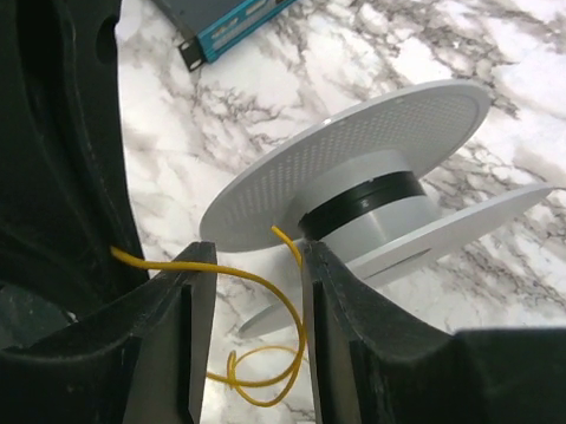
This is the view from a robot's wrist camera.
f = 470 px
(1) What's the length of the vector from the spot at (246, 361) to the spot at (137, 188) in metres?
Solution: 0.183 m
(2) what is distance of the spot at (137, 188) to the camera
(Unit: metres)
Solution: 0.426 m
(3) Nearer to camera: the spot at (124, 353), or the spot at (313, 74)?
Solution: the spot at (124, 353)
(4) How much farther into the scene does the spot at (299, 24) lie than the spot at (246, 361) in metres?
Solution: 0.084 m
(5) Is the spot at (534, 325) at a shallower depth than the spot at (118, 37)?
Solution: yes
